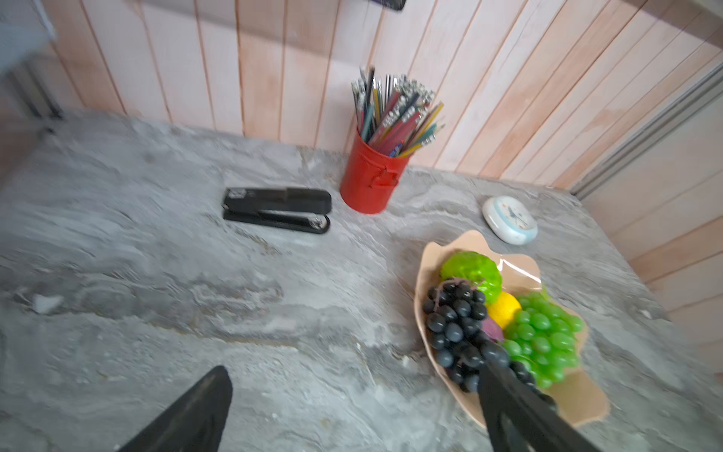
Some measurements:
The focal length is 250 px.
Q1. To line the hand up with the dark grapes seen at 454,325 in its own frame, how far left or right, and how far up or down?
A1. Right: 10.7 centimetres, down: 11.1 centimetres.

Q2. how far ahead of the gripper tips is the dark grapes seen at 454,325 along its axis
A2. 13.3 centimetres.

